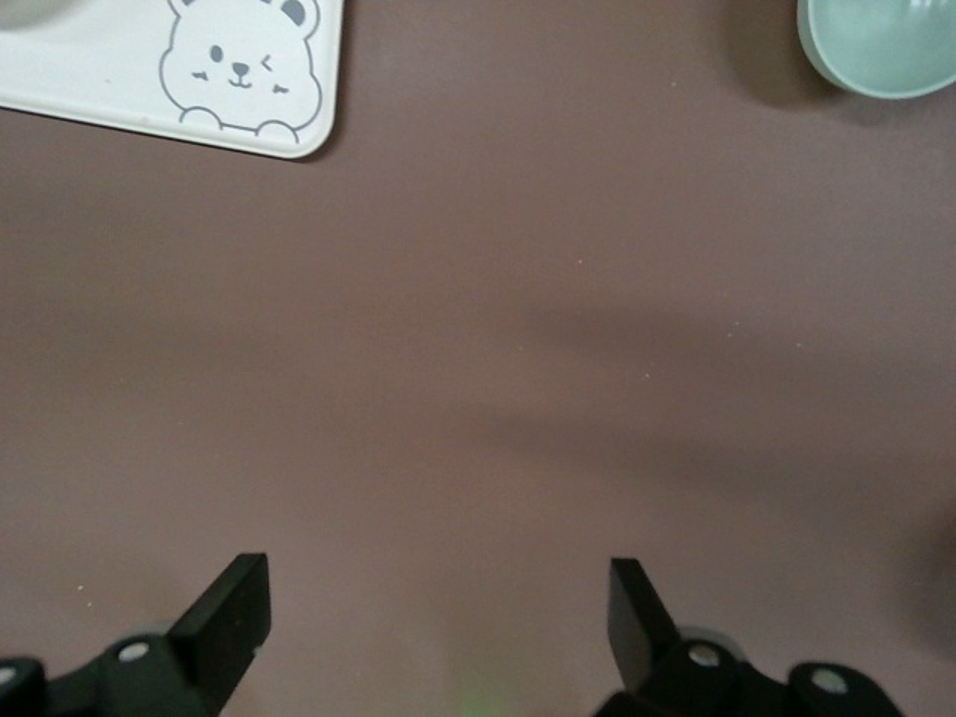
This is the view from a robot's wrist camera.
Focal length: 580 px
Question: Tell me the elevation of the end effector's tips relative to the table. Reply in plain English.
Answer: The drop is 30.3 centimetres.

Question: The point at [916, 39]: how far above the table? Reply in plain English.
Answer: It's 1.9 centimetres up.

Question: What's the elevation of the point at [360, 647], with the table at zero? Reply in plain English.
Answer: Its height is 0.0 centimetres.

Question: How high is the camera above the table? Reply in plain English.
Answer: The camera is at 43.9 centimetres.

